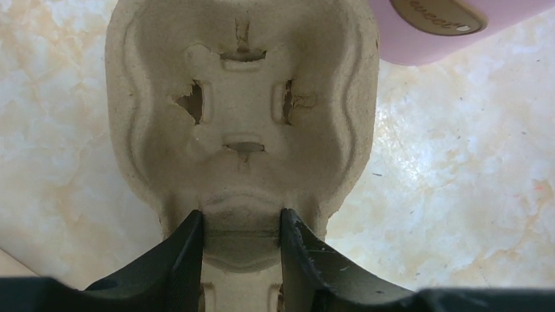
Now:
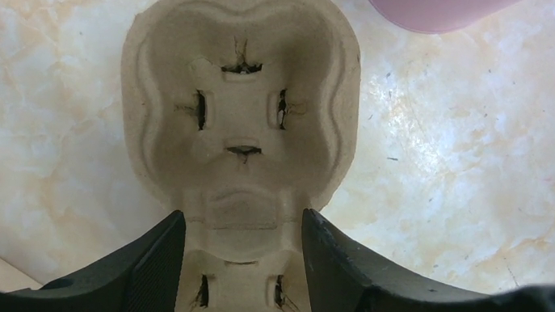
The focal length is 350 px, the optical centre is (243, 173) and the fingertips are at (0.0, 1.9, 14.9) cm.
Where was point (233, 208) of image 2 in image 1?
[232, 213]
